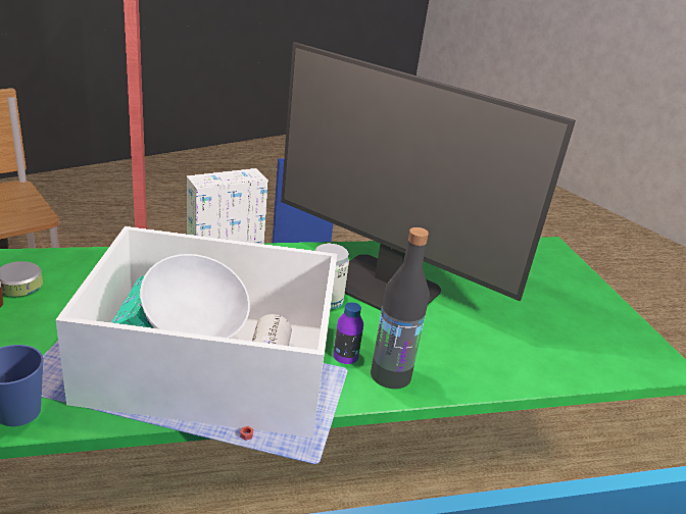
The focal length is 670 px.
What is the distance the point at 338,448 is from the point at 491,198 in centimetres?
134.9

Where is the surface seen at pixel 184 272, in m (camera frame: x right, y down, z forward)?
(-0.280, 0.028, 1.173)

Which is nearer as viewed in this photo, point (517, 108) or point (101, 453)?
point (517, 108)

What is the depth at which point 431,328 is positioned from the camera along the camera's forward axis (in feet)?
4.480

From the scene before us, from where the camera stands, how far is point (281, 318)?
48.01 inches

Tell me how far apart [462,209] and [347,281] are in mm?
316

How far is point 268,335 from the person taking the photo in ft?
3.838

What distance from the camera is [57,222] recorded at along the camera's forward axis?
8.323 feet

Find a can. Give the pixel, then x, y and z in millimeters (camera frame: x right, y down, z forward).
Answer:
(19, 278), at (-630, 43, 1289)

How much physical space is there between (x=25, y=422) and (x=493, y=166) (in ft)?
2.946

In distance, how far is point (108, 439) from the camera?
102.4 centimetres

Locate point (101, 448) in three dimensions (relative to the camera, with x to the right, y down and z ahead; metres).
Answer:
(-0.375, 0.298, 1.031)

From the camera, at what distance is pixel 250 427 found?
105.7 cm

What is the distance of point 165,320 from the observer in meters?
1.127

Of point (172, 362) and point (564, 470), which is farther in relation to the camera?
point (564, 470)

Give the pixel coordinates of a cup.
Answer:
[17, 395]

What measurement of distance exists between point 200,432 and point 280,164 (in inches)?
78.43

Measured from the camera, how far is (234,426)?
1.067 meters
